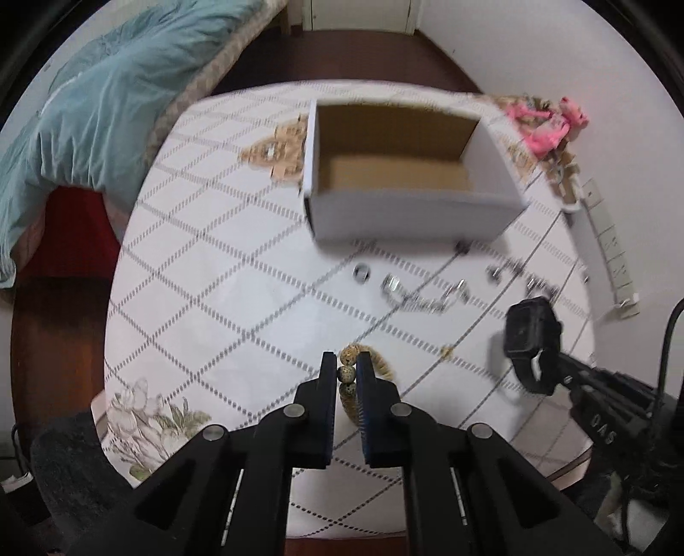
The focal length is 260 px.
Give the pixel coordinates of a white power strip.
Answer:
(607,252)

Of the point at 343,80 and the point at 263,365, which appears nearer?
the point at 263,365

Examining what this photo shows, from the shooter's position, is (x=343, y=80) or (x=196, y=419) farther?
(x=343, y=80)

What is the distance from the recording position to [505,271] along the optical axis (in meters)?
0.24

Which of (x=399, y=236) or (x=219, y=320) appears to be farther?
(x=399, y=236)

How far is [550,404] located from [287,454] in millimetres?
280

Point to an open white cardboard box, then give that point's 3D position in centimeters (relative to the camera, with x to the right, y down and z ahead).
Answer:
[411, 214], at (5.6, -6.3, 20.7)

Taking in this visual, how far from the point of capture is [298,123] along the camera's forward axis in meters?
0.29

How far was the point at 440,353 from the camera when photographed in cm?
21.1

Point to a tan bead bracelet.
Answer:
(347,373)

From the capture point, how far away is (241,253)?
233mm

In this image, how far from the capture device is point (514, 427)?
18.9 centimetres

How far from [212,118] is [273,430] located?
0.42 metres

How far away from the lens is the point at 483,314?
223 millimetres

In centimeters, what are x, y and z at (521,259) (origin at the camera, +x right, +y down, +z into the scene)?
(19.7, -3.5, 24.2)

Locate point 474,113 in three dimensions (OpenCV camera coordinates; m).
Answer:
(0.217, -0.294, 0.322)

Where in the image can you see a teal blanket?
(107, 94)

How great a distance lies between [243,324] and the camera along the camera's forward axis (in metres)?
0.21

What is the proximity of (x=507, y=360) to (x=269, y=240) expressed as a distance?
0.26 meters

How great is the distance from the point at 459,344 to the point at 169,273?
28.9cm

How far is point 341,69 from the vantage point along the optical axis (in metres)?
1.06
